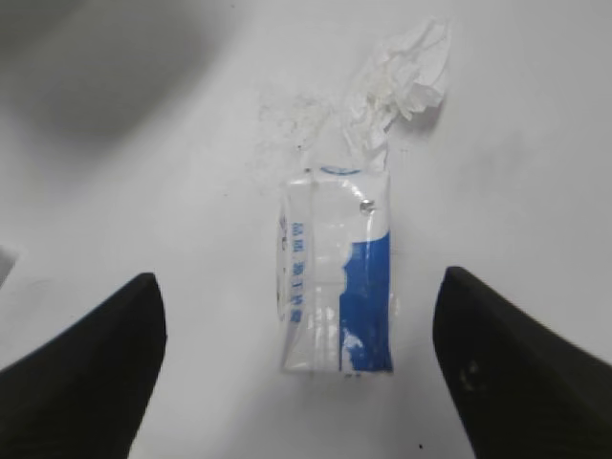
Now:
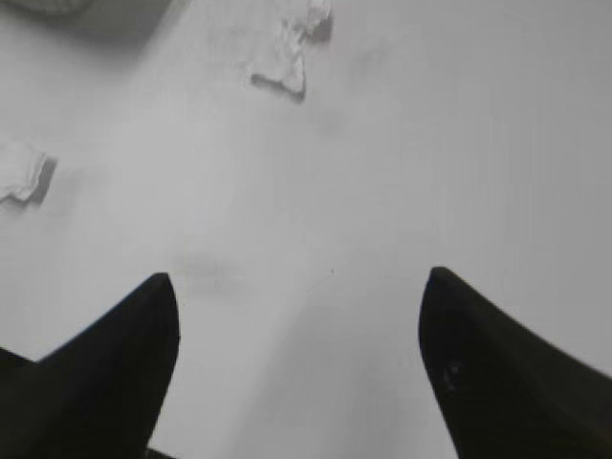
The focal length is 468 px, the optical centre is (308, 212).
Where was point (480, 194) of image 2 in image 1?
out of view
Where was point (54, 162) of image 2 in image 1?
[15, 263]
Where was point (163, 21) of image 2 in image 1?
[199, 84]
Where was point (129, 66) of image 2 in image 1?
[141, 141]
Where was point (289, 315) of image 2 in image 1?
out of view
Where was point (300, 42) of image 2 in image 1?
[388, 134]
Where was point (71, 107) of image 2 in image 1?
[52, 189]
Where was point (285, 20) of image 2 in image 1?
[371, 102]
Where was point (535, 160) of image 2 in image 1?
out of view
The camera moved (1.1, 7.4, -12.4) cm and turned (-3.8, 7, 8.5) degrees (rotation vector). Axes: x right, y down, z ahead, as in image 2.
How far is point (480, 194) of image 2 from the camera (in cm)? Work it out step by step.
In image 1: out of view, so can't triangulate
Depth ≈ 39.1 cm
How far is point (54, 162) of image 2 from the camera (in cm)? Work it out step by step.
In image 1: (15, 263)
Lens distortion: small
Without the rotation = (15, 263) rotated by (3.8, -7, -8.5) degrees = (-59, 286)
Disparity in y = 286 - 162 = 124 px
Pixels from centre = 286 - 212 = 74 px
Depth = (focal length · move down - pixels from centre · move ahead) / disparity = (468 · 7.4 - 74 · (-12.4)) / 124 = (3463.2 - (-917.6)) / 124 = 4380.8 / 124 = 35.3 cm
